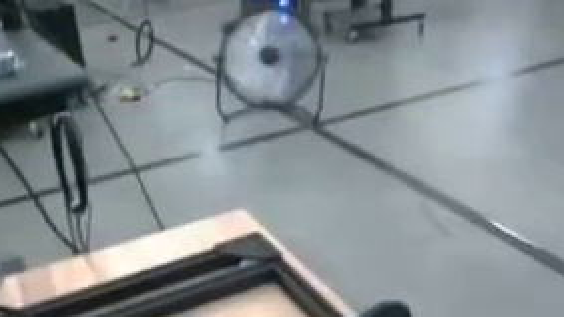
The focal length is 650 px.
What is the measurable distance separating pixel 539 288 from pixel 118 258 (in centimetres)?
171.6

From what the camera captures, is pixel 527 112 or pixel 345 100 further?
pixel 345 100

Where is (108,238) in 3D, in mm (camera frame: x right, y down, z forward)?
(-697, 319, 2527)

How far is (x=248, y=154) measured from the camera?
3.204 meters

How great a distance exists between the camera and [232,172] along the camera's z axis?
118.96 inches

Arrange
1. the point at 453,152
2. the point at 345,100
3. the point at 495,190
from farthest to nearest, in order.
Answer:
the point at 345,100 > the point at 453,152 > the point at 495,190

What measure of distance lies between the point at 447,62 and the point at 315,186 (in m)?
1.808

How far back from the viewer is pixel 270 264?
73.1 cm

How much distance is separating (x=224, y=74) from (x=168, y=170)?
0.761 m

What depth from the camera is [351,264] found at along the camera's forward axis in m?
2.298

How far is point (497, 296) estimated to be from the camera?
2.096 metres

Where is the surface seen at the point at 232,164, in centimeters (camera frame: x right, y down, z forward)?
(-24.5, 3.4, 311.4)

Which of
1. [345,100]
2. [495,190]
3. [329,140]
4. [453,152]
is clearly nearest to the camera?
[495,190]

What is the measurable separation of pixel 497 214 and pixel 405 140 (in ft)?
2.574

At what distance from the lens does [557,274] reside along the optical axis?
2.188 metres

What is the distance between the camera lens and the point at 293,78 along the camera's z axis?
3569 millimetres

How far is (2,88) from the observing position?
40.76 inches

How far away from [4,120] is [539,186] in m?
2.285

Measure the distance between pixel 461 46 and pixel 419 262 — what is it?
2616 millimetres

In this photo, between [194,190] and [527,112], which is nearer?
[194,190]

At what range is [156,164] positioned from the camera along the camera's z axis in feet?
10.350

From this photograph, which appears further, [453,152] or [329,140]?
[329,140]

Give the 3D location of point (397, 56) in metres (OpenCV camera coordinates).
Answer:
(0.744, -0.653, 4.464)
